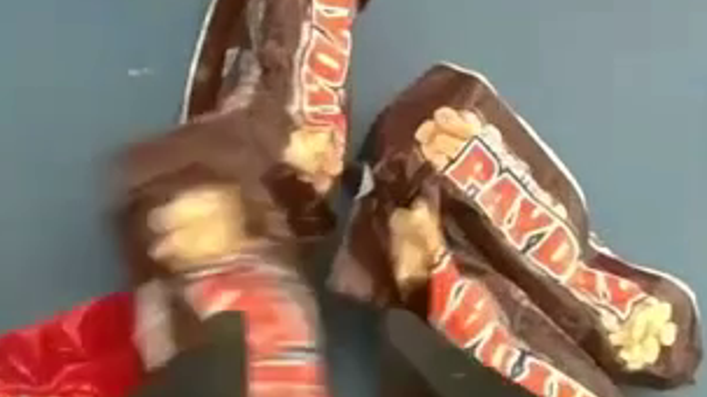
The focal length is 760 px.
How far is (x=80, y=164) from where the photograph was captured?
0.533 ft

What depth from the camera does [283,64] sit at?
0.17 m

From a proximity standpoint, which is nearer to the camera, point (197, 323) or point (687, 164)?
point (197, 323)

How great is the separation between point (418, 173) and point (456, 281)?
32mm

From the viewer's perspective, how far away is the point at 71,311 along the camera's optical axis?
0.14 meters

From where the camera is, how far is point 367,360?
0.566 feet

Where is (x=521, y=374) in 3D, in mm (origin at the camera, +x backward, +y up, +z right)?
(-153, -35, 32)

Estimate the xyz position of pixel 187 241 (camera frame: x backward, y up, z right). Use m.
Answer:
(-0.136, -0.008, -0.031)

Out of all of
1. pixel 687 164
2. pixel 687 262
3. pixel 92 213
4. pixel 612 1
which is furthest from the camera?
pixel 612 1

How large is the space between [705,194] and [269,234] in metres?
0.16

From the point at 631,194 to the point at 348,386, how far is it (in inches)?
4.50

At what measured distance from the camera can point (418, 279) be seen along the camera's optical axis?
0.500 feet

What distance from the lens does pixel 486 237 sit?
0.18 m

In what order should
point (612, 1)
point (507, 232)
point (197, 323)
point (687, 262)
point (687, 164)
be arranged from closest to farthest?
point (197, 323) → point (507, 232) → point (687, 262) → point (687, 164) → point (612, 1)

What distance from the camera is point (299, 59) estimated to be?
174mm

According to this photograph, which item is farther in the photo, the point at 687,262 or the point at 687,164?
the point at 687,164

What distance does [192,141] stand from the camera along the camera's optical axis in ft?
0.51

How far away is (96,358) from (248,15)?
90 mm

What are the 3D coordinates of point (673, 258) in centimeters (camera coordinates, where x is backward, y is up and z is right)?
(-23.1, -1.7, 9.0)

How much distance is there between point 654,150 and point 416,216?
0.12 m

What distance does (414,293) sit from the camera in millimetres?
153

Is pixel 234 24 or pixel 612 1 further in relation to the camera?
pixel 612 1

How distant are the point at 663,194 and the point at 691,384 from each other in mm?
67
